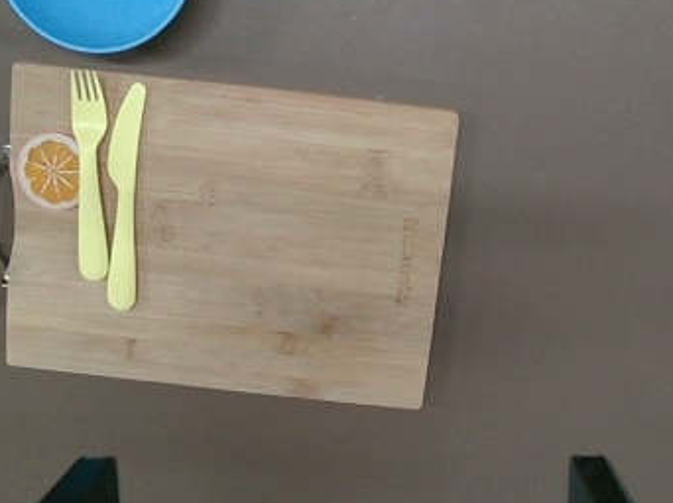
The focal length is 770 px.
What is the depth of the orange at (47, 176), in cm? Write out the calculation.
Physical size ≈ 5.5 cm
Edge pixels: (47, 134), (47, 207)
Size in the image = 207 - 134 = 73 px
Depth = focal length × physical size / size in the image = 770 × 5.5 / 73 = 58.0 cm
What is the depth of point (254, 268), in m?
0.583
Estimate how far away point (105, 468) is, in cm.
14.7
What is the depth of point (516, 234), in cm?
59.2
